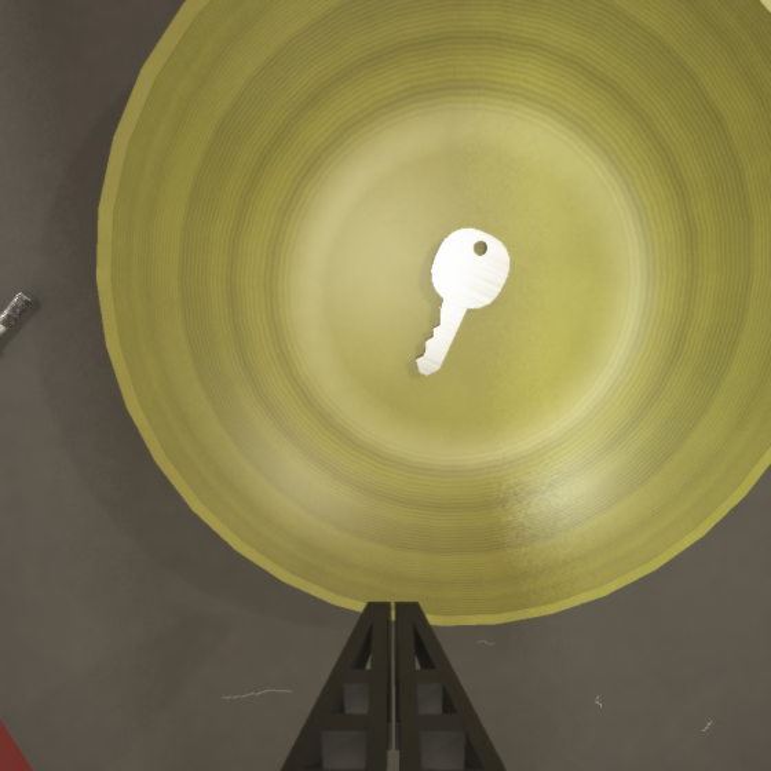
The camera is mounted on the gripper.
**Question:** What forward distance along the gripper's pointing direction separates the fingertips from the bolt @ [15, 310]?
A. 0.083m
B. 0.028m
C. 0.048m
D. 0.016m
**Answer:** C. 0.048m

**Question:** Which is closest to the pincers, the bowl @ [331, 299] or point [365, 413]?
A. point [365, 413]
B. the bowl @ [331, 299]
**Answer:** A. point [365, 413]

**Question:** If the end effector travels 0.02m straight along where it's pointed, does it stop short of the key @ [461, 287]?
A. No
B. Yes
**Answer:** B. Yes

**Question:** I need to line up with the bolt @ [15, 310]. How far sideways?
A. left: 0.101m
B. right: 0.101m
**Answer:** A. left: 0.101m

